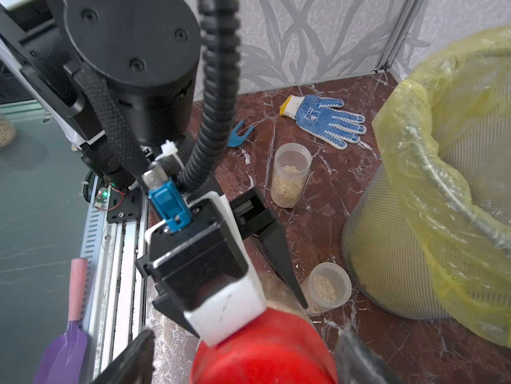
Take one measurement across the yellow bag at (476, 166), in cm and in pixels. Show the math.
Actual span ≈ 29.8 cm
Opposite edges: (476, 33), (476, 333)
Span in the image = 333 - 33 = 300 px
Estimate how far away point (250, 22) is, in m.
0.60
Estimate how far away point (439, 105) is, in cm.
29.3
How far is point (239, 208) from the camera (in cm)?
16.9
